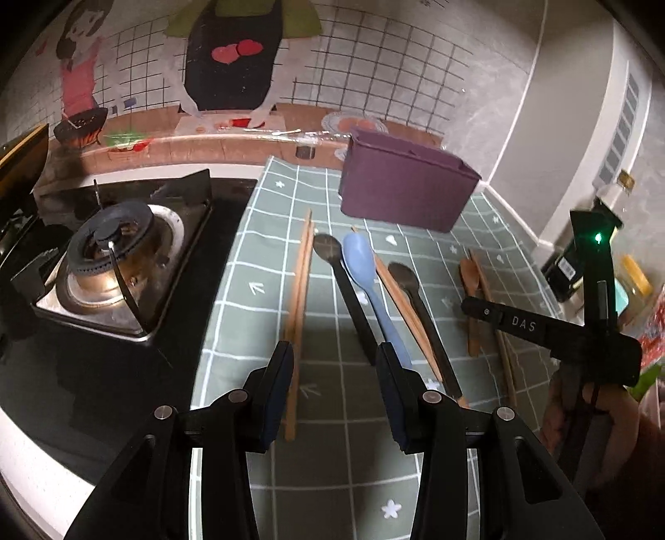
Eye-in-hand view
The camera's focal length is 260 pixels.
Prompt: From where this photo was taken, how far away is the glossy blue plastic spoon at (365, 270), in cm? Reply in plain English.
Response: Seen from the camera, the glossy blue plastic spoon at (365, 270) lies at a depth of 26.0 cm.

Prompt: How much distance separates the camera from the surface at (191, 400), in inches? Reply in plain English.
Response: Seen from the camera, the surface at (191, 400) lies at a depth of 5.6 in.

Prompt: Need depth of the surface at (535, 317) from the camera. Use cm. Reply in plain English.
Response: Measured from the camera, the surface at (535, 317) is 12.2 cm away.

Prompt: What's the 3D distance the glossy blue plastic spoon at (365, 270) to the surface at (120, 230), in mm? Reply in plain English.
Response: The 3D distance between the glossy blue plastic spoon at (365, 270) and the surface at (120, 230) comes to 268 mm.

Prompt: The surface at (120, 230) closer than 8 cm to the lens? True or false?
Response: false

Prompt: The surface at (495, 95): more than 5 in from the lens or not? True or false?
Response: true

